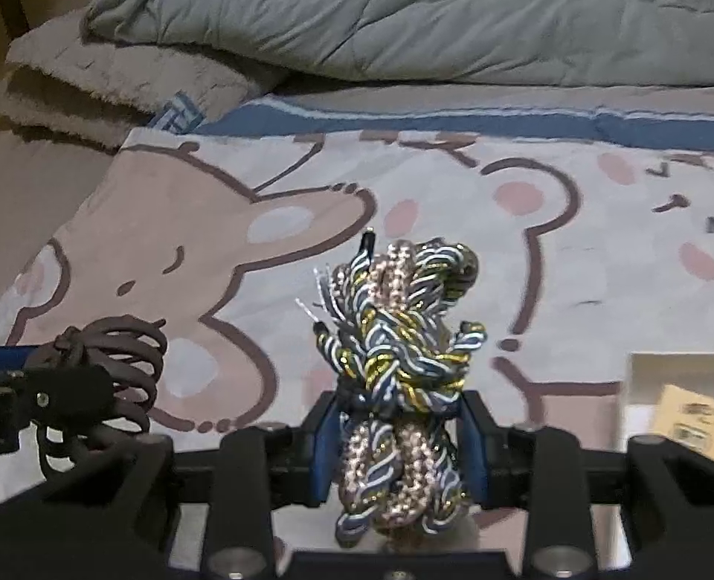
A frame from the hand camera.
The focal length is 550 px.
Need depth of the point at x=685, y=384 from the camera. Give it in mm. Around 290 millimeters.
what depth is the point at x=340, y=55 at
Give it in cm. Around 69.6 centimeters.
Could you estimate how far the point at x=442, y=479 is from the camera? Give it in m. Around 0.122 meters.
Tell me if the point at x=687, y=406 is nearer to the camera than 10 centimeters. No.
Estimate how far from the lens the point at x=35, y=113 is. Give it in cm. Around 77.3 centimeters.
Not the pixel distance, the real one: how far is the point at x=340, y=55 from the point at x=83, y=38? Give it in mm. Around 396 millimeters.
